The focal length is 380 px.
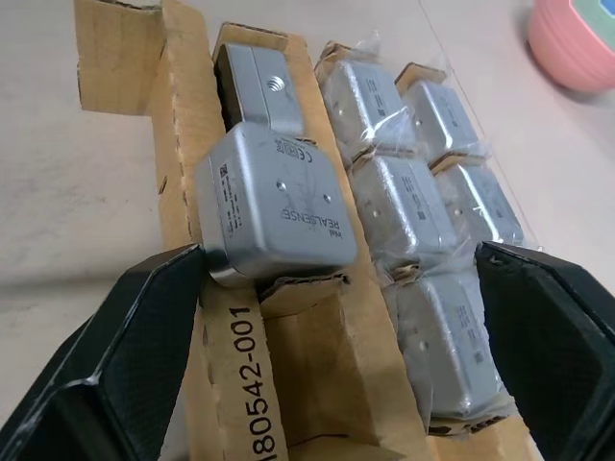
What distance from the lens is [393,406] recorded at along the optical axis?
0.111 m

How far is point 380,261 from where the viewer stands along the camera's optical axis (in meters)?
0.129

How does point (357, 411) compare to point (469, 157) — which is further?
point (469, 157)

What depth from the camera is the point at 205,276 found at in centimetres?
9.9

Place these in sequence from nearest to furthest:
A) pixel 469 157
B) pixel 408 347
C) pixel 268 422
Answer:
pixel 268 422, pixel 408 347, pixel 469 157

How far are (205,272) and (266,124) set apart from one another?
5.3 cm

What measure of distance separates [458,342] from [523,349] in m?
0.040

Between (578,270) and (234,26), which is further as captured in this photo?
(234,26)

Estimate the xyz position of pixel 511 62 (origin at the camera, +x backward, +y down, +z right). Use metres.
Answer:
(-0.348, -0.153, 0.191)

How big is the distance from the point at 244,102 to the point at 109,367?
91mm

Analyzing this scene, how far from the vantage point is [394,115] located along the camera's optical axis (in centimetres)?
15.1

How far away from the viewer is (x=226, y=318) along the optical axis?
0.097m

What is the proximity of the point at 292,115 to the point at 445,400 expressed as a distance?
0.102 meters

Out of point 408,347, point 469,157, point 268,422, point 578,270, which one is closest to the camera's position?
point 578,270

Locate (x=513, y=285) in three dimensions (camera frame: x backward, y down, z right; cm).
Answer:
(-7.9, 1.2, 4.3)

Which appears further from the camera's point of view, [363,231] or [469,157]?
[469,157]

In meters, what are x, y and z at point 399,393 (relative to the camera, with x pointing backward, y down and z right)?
(-0.113, 0.049, 0.028)

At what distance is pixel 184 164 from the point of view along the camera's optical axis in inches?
4.48

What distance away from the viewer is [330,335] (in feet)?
0.398

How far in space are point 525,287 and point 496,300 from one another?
0.013 meters

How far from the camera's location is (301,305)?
123mm

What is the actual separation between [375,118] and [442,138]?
0.042m

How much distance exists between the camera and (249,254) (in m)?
0.090
